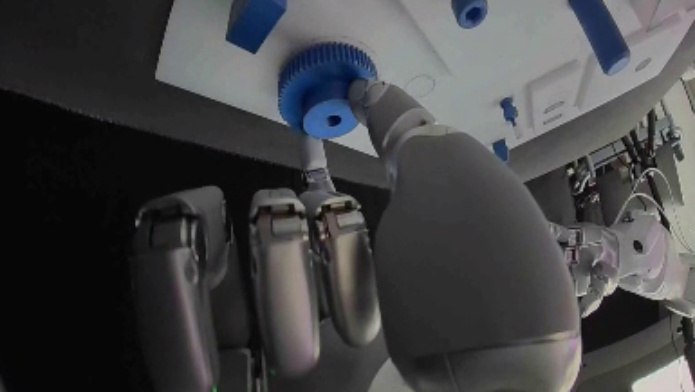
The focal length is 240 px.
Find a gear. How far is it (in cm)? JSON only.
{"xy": [325, 89], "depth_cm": 12.0}
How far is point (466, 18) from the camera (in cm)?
8.2
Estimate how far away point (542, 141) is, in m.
0.367
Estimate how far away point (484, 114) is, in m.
0.219
